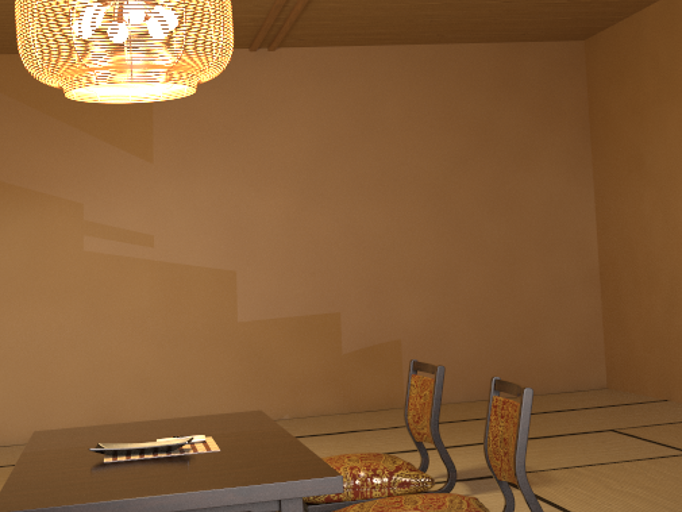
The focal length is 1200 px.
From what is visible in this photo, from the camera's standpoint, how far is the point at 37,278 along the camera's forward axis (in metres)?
7.81

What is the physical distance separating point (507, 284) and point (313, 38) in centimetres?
216

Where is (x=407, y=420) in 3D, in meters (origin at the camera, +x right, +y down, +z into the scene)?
(0.30, 0.73, 5.31)

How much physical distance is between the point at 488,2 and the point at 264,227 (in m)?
2.15

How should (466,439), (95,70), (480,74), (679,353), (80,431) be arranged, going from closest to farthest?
(95,70), (80,431), (466,439), (679,353), (480,74)

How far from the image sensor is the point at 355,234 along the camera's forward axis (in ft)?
26.9

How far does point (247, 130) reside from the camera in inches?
318

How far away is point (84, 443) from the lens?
4703 millimetres

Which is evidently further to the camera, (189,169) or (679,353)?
(189,169)

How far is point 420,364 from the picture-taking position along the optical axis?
523 cm

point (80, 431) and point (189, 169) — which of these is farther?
point (189, 169)

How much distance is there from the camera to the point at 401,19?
24.5 ft

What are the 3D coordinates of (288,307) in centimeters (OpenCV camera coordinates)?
(-35, 35, 810)

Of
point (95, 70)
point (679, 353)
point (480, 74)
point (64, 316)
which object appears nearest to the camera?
point (95, 70)

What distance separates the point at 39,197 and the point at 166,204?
80 cm

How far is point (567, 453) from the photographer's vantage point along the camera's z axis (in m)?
5.77

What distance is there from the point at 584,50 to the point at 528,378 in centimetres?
238

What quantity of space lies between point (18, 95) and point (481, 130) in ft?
10.2

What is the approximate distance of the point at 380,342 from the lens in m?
8.22

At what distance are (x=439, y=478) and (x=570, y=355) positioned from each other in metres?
3.37

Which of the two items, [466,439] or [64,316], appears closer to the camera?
[466,439]

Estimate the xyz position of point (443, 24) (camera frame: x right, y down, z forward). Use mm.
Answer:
(661, -1481, 7706)

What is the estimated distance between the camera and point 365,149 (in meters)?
8.23
